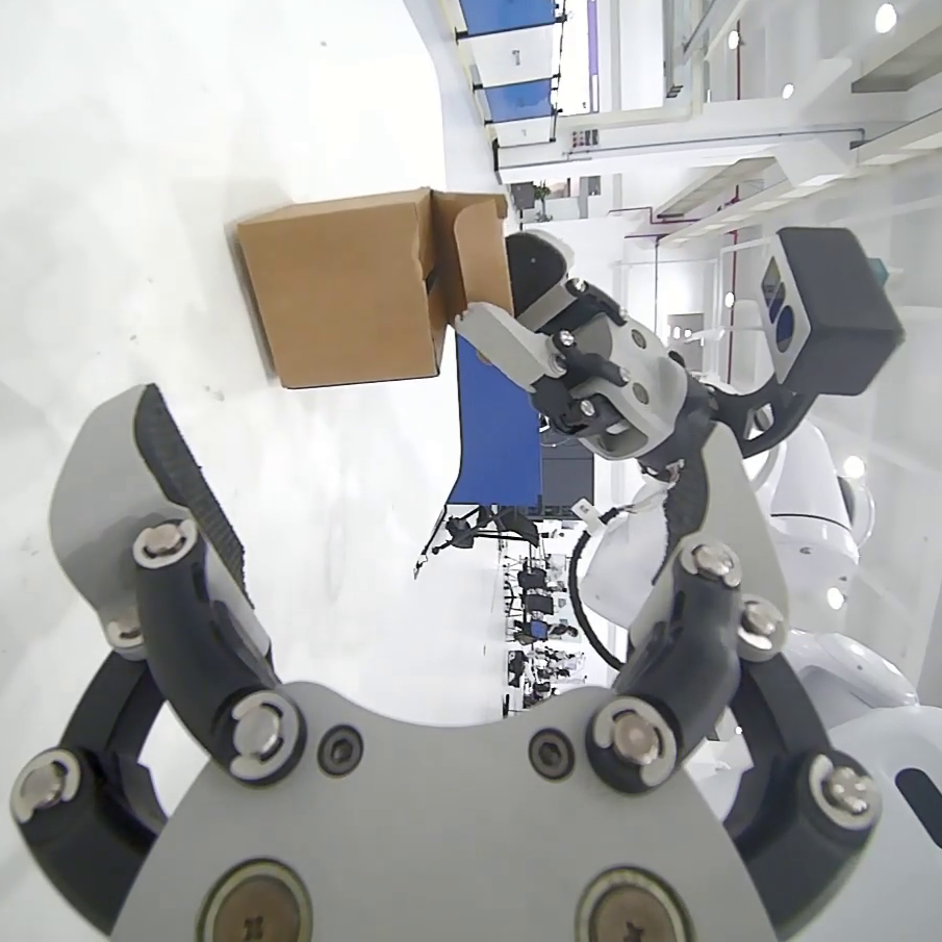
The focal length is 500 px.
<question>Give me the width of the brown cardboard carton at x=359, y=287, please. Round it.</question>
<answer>12 centimetres</answer>
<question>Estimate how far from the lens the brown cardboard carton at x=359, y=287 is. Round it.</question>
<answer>23 centimetres</answer>
